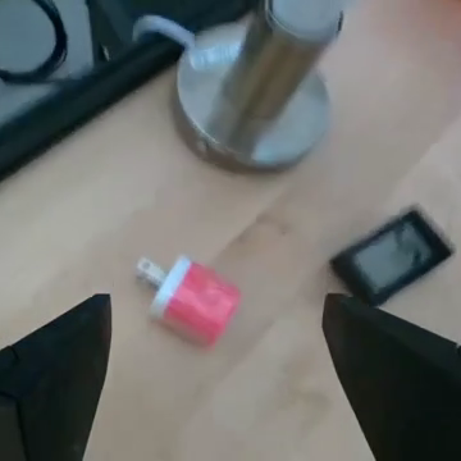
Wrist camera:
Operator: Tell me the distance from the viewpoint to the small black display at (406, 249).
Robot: 227 mm
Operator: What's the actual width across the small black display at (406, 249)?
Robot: 32 mm
